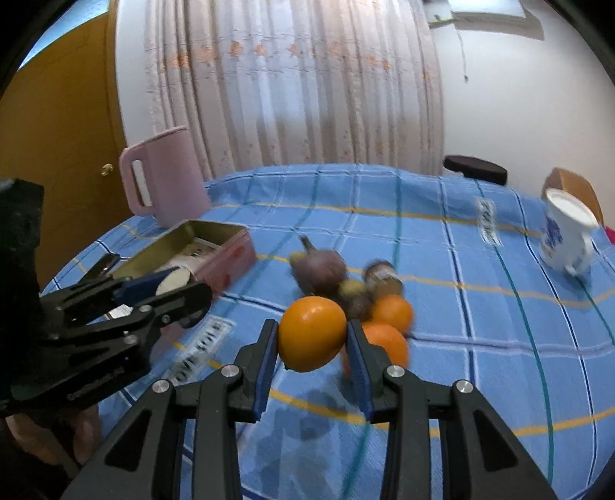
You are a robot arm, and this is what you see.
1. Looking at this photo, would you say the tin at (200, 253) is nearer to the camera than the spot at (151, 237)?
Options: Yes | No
Yes
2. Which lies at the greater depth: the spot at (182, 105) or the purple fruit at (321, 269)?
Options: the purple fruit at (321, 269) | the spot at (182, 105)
the spot at (182, 105)
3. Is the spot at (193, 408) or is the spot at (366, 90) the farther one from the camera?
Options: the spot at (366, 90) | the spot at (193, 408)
the spot at (366, 90)
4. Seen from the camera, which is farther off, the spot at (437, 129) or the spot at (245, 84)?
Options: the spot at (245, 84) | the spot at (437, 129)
the spot at (437, 129)
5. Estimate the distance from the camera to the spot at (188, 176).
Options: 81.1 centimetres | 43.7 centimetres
43.7 centimetres
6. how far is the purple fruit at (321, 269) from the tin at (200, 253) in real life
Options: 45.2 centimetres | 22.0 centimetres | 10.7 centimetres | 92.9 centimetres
22.0 centimetres
